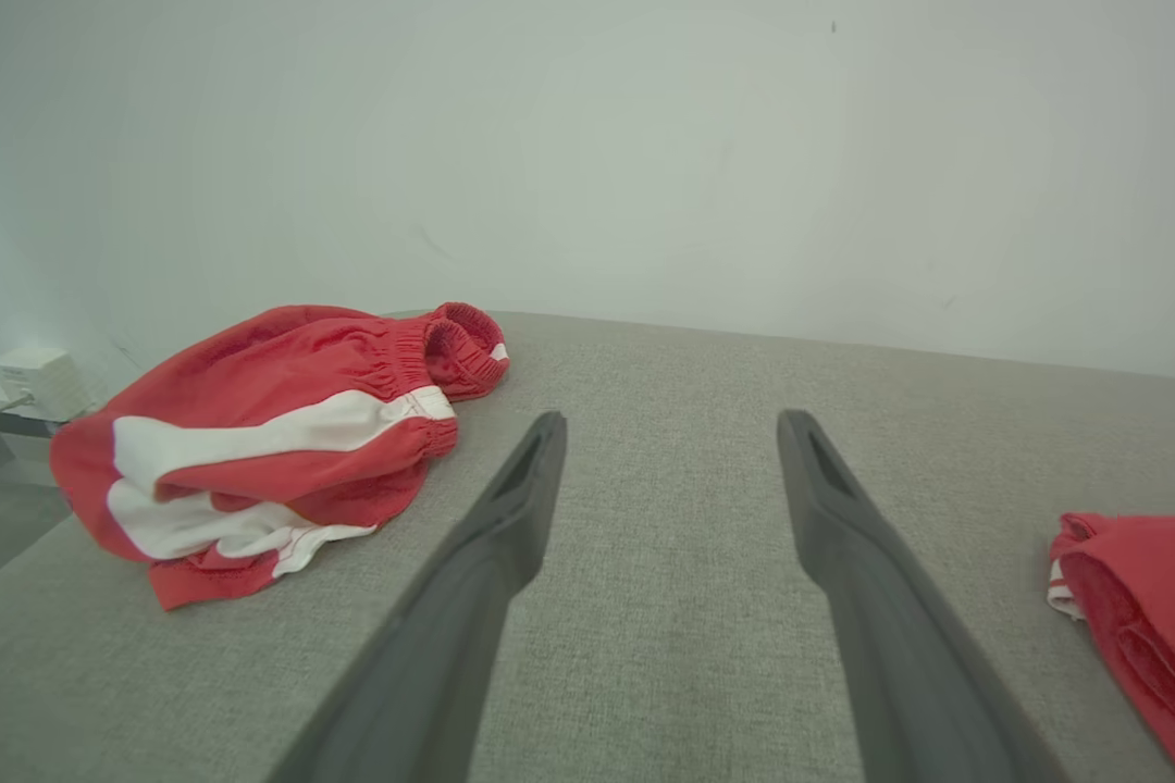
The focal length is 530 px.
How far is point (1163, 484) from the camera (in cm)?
28.7
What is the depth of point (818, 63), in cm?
48.0
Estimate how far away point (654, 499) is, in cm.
25.3
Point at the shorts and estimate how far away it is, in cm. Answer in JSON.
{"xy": [284, 425], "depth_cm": 21.1}
